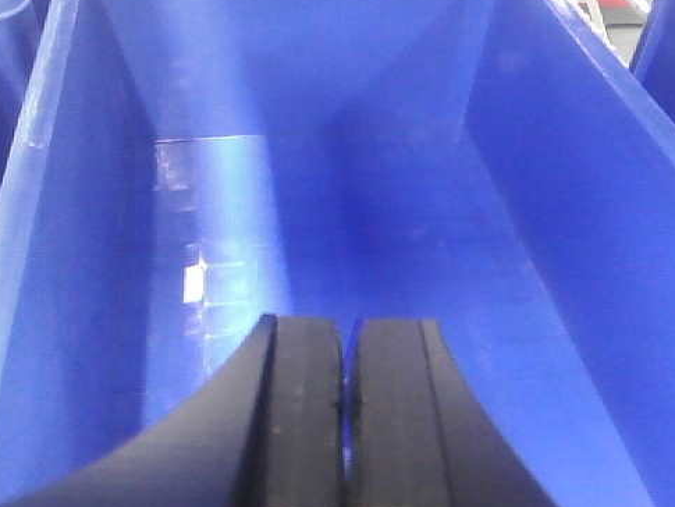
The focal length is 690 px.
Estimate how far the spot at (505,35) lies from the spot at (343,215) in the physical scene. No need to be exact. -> Somewhere around 0.19 m.
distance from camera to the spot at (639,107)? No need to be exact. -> Looks like 0.39 m.
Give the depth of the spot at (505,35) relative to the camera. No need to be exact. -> Its depth is about 0.54 m.
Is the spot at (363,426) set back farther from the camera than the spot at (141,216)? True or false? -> False.
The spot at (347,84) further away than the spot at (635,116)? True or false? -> True.
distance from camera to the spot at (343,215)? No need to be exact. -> 0.56 m or so.
